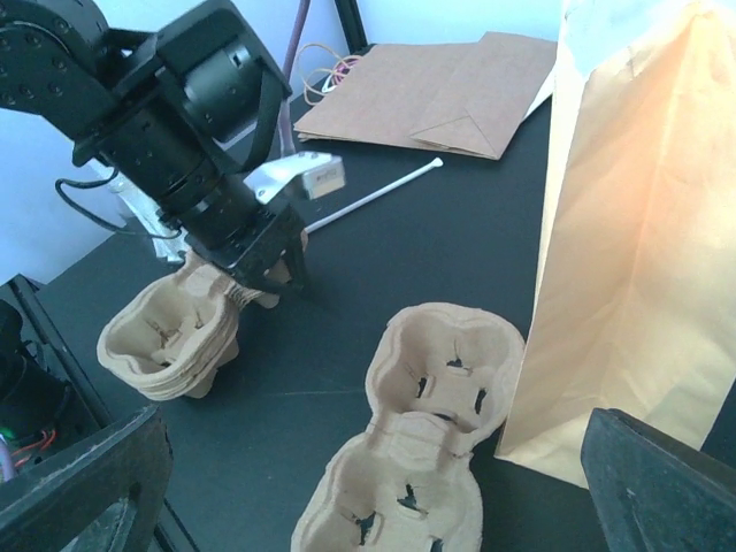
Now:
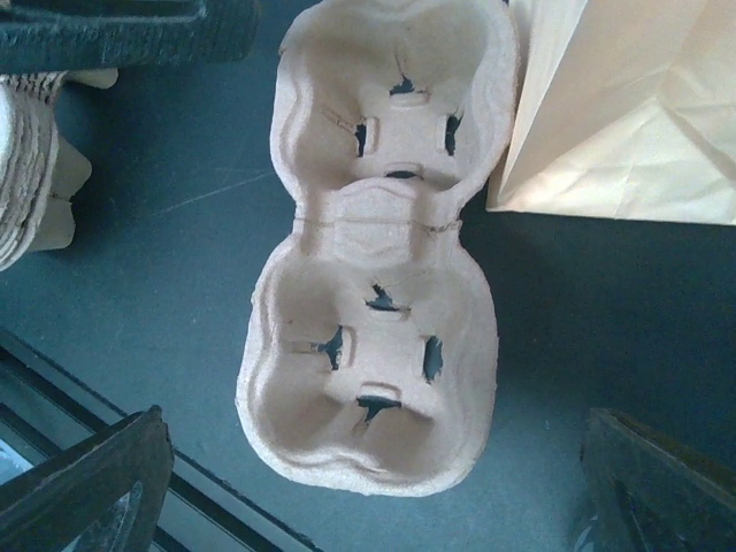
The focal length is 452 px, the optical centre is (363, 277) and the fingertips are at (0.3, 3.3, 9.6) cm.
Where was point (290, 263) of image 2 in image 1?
[357, 451]
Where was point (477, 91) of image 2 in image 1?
[497, 379]
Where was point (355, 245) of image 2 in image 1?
[403, 450]
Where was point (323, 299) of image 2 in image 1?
[369, 487]
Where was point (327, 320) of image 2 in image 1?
[367, 503]
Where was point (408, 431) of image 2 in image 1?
out of view
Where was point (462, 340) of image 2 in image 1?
[458, 534]
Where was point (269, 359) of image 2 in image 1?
[325, 511]
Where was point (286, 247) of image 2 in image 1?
[359, 439]
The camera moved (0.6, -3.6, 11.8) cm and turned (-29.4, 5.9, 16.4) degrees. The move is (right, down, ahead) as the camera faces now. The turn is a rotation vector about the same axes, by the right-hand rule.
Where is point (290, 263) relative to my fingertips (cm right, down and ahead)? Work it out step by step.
In image 1: (357, 451)
Lens distortion: small
Corrected for the turn = (357, 451) rotated by (29.4, -5.9, -16.4) degrees = (326, 215)
Disparity in y = 215 - 263 = -48 px
Pixels from centre = 215 - 277 = -62 px
Depth = (focal length * move down - pixels from centre * move ahead) / disparity = (452 * (-3.6) - (-62) * 11.8) / (-48) = (-1627.2 - (-731.6)) / (-48) = -895.6 / (-48) = 18.7 cm
Right of the camera = (x - centre x) * depth / focal length = (290 - 363) * 18.7 / 452 = -3.0 cm
Down from the camera = (y - centre y) * depth / focal length = (263 - 277) * 18.7 / 452 = -0.6 cm
From the fingertips = (right, down, depth) - fingertips = (-3.0, -0.6, 18.7) - (0.3, 3.3, 9.6) = (-3.3, -3.9, 9.1) cm
Between the fingers? no
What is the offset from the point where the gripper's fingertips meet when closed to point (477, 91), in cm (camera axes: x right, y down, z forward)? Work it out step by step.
In image 1: (497, 379)
Lens distortion: small
Corrected for the turn = (497, 379) rotated by (29.4, -5.9, -16.4) degrees = (441, 108)
Disparity in x = 441 - 477 = -36 px
Pixels from centre = 441 - 363 = 78 px
Depth = (focal length * move right - pixels from centre * move ahead) / disparity = (452 * 0.6 - 78 * 11.8) / (-36) = (271.2 - 920.4) / (-36) = -649.2 / (-36) = 18.0 cm
Right of the camera = (x - centre x) * depth / focal length = (477 - 363) * 18.0 / 452 = 4.5 cm
Down from the camera = (y - centre y) * depth / focal length = (91 - 277) * 18.0 / 452 = -7.4 cm
From the fingertips = (right, down, depth) - fingertips = (4.5, -7.4, 18.0) - (0.3, 3.3, 9.6) = (4.2, -10.7, 8.4) cm
Between the fingers? no
